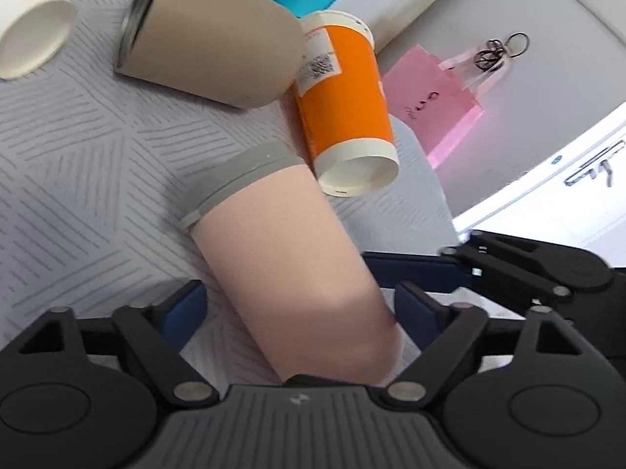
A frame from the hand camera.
**Versus the brown cup seen at (205, 42), is the orange cup seen at (342, 105) further right or further left in the image?**
right

**To bring the pink bag seen at (434, 105) to the pink cup seen at (288, 276), is the motion to the right or to the left in the image?**
left

**Is the orange cup seen at (342, 105) narrow enough to fit between gripper fingers that open to 2 in?**
no

**Judging by the image, which way, down or up, should the brown cup seen at (205, 42) go to reach the pink cup seen at (288, 276)?**
down

